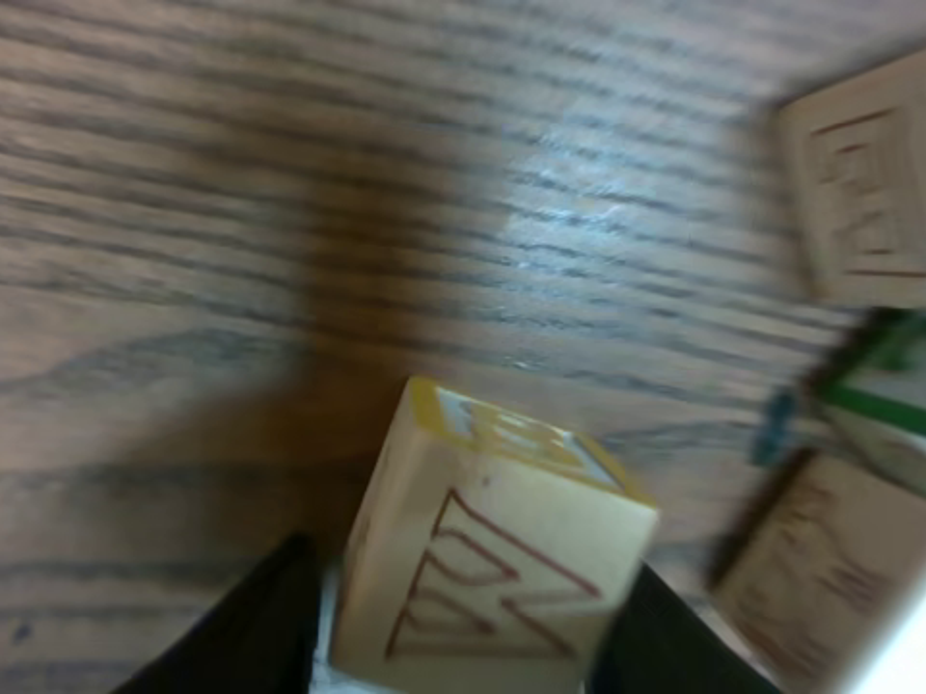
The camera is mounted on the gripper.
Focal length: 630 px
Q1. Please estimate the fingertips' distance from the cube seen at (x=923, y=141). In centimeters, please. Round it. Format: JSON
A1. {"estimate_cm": 8}

